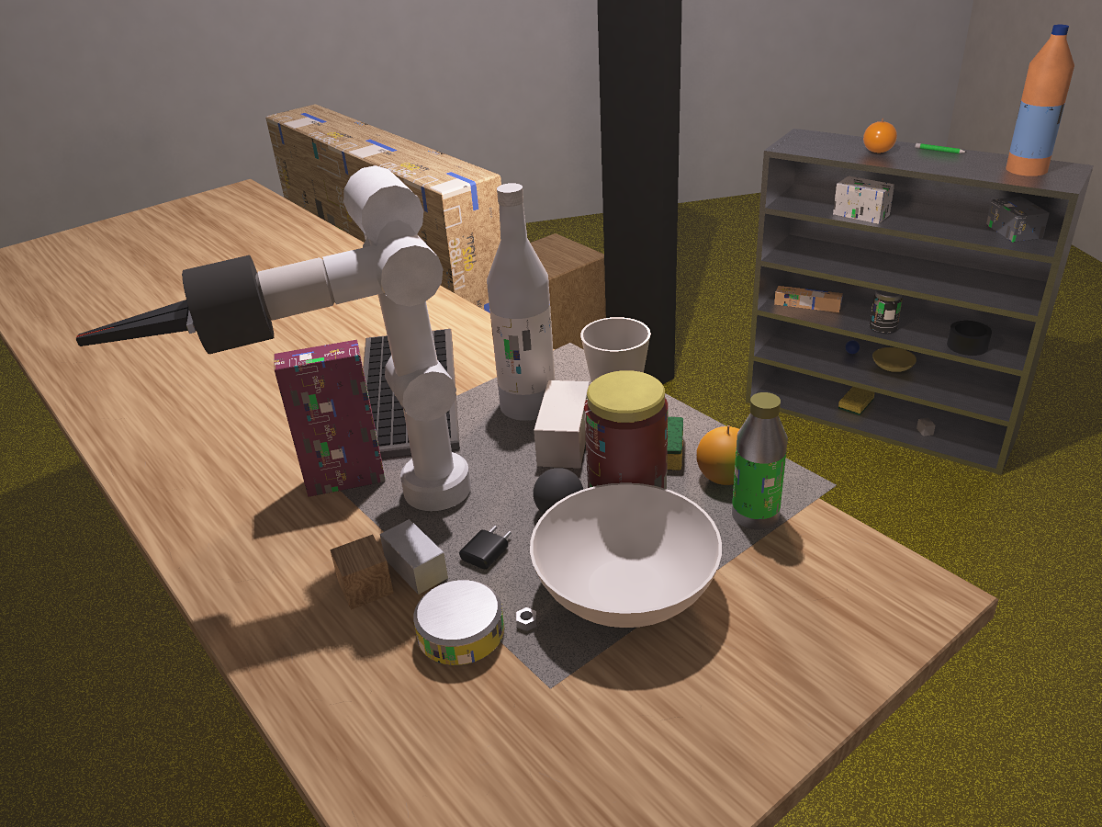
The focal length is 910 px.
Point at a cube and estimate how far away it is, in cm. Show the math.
Location: (362, 572)
Edge pixels: (351, 542), (373, 600)
Apparent size = sqrt((373 - 351)^2 + (600 - 542)^2) = 62 px
True size ≈ 6.3 cm
Depth = focal length * true size / apparent size = 910 * 6.3 / 62 = 92.5 cm
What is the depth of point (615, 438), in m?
0.940
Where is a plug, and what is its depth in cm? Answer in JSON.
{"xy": [484, 548], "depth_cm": 96.4}
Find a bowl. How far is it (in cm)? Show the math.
Location: (625, 553)
Edge pixels: (531, 555), (721, 555)
Apparent size = 721 - 531 = 190 px
True size ≈ 18.7 cm
Depth = focal length * true size / apparent size = 910 * 18.7 / 190 = 89.6 cm
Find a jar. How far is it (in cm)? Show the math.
Location: (626, 430)
Edge pixels: (625, 370), (625, 481)
Apparent size = 481 - 370 = 111 px
True size ≈ 12.0 cm
Depth = focal length * true size / apparent size = 910 * 12.0 / 111 = 98.4 cm
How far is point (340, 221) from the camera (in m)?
2.231
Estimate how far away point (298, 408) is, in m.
1.011
